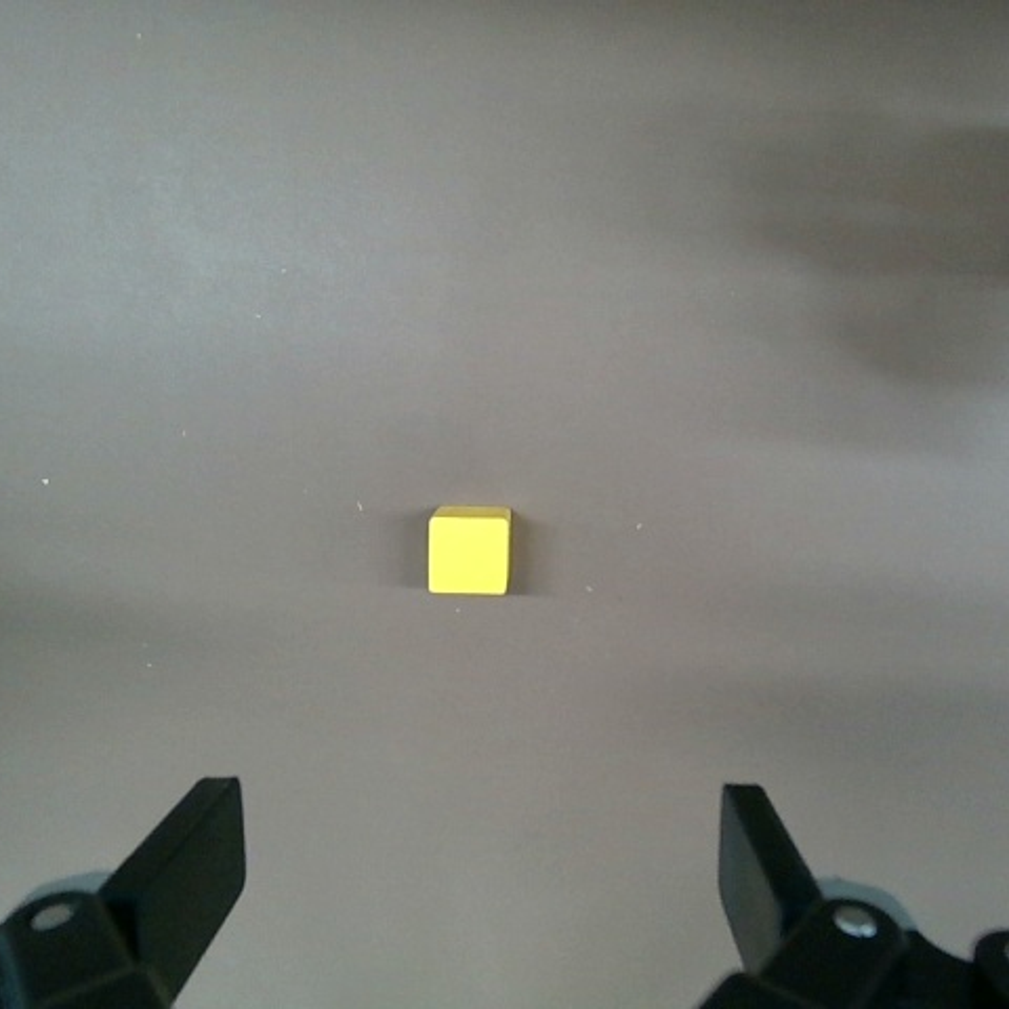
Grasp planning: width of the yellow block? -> about 5.1 cm
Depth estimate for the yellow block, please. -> about 51.7 cm
